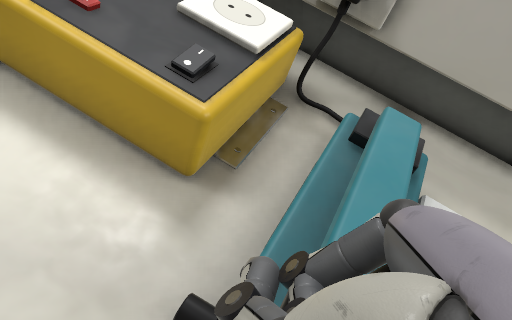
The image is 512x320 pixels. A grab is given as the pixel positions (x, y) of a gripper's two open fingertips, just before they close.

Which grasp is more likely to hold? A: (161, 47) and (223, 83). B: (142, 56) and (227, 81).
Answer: A

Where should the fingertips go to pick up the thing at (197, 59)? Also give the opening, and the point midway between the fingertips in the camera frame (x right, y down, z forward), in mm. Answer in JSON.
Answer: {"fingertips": [[170, 50], [216, 78]], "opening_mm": 43, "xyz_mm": [-47, -72, 312]}

